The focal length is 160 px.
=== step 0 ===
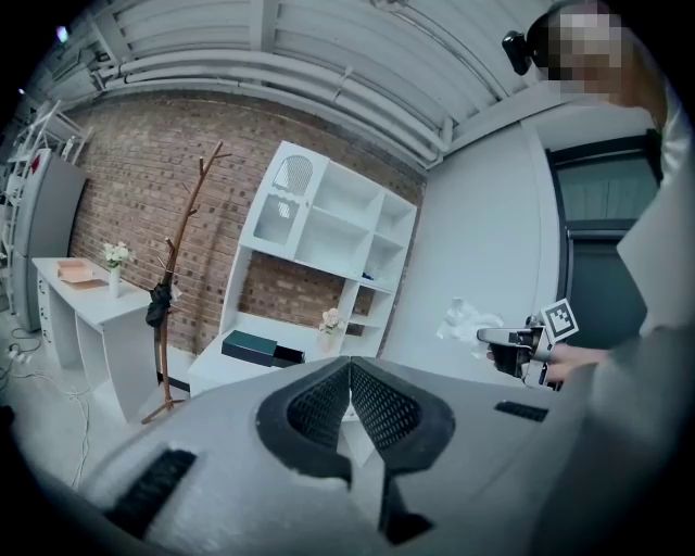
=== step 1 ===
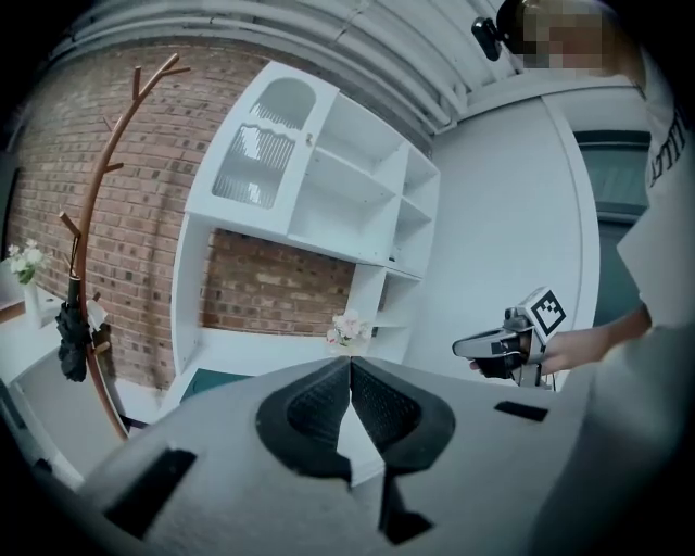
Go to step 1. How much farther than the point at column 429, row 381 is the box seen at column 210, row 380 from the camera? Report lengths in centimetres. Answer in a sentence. Along the optical axis, the box seen at column 210, row 380 is offset behind the point at column 429, row 381 by 26.3 cm.
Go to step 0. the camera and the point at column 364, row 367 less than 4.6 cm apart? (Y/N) N
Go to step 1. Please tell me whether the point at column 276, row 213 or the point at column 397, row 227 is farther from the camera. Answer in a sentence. Of the point at column 276, row 213 and the point at column 397, row 227, the one sitting further away is the point at column 397, row 227.
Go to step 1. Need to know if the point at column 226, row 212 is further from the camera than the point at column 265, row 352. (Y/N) N
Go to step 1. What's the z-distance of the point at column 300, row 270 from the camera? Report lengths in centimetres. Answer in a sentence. From where the picture was taken, the point at column 300, row 270 is about 81.2 cm away.
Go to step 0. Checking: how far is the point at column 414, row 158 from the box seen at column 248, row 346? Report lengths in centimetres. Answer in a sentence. The distance separating the point at column 414, row 158 and the box seen at column 248, row 346 is roughly 191.8 cm.
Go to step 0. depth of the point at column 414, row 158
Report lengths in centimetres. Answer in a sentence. In camera coordinates, the point at column 414, row 158 has a depth of 128.9 cm.
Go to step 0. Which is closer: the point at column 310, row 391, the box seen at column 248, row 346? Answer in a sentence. When the point at column 310, row 391 and the box seen at column 248, row 346 are compared by distance to the camera, the closer is the point at column 310, row 391.
